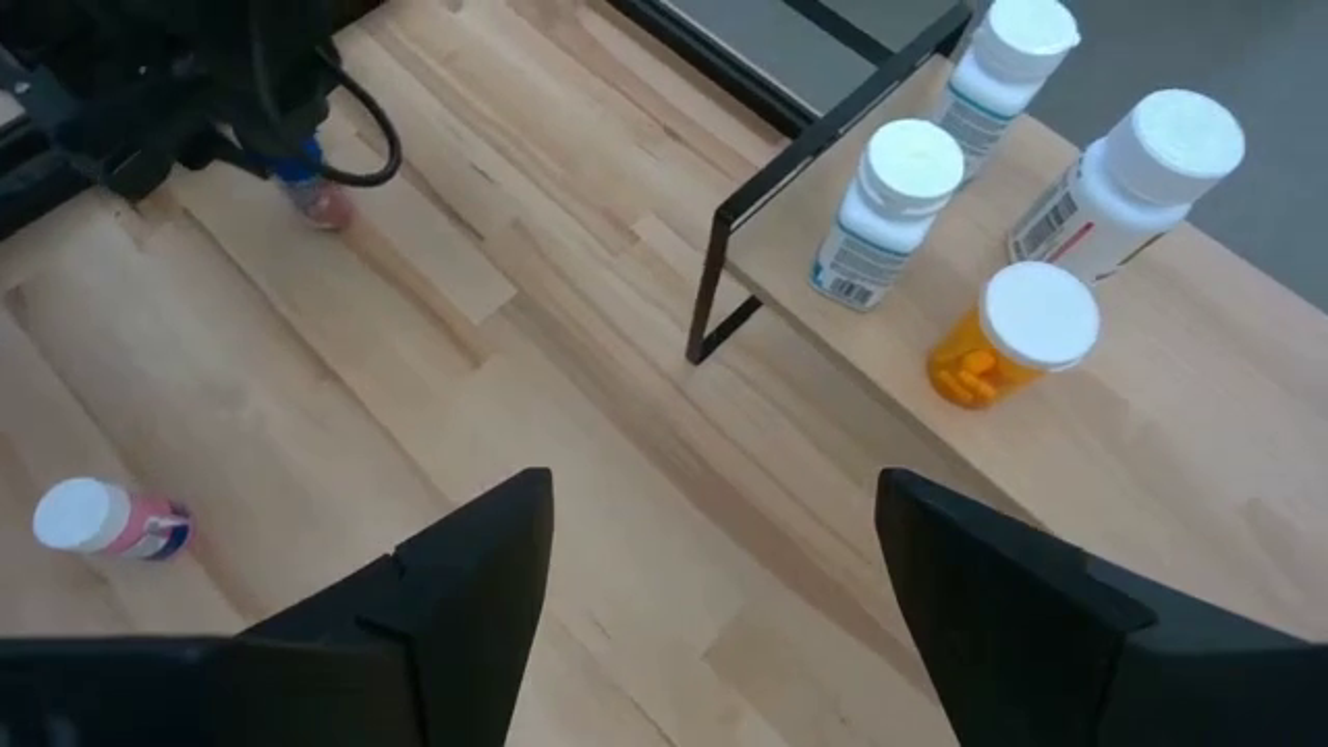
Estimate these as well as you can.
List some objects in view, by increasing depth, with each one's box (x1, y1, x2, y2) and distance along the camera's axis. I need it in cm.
1. orange pill bottle: [928, 261, 1100, 409], 26.2 cm
2. white pill bottle: [809, 120, 963, 311], 26.4 cm
3. white pill bottle: [1008, 89, 1245, 284], 27.5 cm
4. white pill bottle: [930, 0, 1081, 183], 29.3 cm
5. pink bottle with white cap: [33, 477, 191, 560], 35.8 cm

